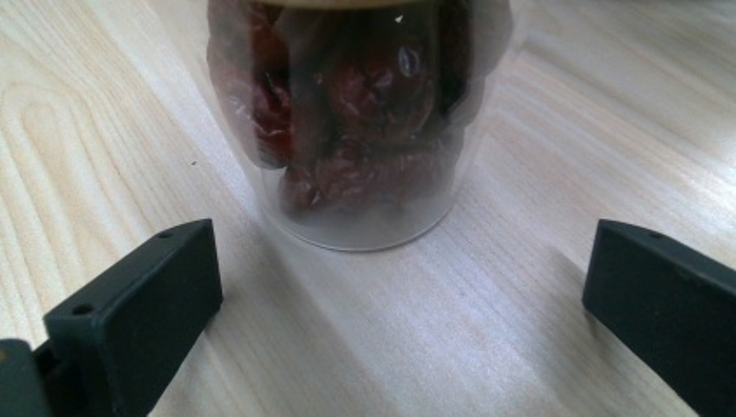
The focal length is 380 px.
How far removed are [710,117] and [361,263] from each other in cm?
18.1

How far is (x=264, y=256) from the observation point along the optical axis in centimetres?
14.7

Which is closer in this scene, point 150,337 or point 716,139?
point 150,337

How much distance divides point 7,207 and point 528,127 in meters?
0.230

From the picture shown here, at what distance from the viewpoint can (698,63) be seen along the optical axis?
0.646 ft

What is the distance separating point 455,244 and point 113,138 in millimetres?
162

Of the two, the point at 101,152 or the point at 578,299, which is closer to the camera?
the point at 578,299

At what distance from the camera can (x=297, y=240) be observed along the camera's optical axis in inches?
5.90

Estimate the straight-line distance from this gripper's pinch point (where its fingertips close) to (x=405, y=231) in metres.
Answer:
0.028

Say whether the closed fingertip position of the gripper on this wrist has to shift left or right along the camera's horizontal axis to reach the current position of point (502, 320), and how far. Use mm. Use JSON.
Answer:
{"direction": "right", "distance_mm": 39}

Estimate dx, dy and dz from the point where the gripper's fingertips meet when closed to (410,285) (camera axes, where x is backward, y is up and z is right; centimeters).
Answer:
(-2.8, -2.2, 0.7)

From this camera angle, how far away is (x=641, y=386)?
124 mm

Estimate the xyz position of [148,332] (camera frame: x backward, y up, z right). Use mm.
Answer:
(-71, -24, -42)

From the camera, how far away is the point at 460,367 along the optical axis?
0.127 m

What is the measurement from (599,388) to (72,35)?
300 mm

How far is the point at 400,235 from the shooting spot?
5.59 inches

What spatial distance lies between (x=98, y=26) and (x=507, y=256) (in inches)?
9.81

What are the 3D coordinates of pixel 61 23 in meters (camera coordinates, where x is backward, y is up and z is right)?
(-0.213, 0.105, -0.174)

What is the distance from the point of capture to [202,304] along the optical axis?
0.303 ft

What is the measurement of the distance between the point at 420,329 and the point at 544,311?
0.045 metres

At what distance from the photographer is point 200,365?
124 mm

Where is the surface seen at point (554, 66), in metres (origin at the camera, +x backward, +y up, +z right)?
(-0.196, 0.074, 0.097)

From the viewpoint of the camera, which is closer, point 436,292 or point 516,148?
point 436,292

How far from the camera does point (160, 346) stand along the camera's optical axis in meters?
0.075

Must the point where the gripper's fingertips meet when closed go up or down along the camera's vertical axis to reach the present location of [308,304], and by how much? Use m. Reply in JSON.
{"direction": "down", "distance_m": 0.029}

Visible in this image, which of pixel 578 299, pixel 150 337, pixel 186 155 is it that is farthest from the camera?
pixel 186 155

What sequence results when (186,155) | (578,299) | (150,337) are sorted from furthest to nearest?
(186,155) → (578,299) → (150,337)
